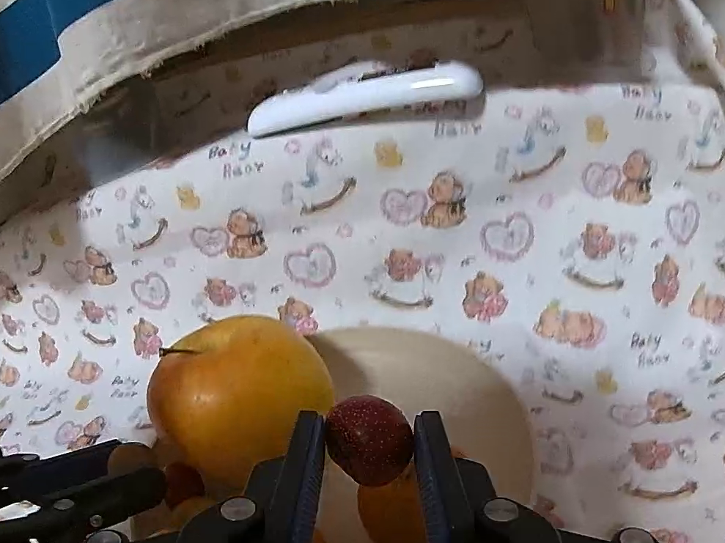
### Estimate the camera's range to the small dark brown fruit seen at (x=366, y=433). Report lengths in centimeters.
11.5 cm

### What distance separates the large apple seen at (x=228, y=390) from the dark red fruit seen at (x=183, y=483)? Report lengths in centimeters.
6.3 cm

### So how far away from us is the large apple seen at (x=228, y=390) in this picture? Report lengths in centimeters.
17.6 cm

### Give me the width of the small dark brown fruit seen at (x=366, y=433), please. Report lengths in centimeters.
2.5 cm

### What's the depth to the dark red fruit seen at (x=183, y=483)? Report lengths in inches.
7.6 in

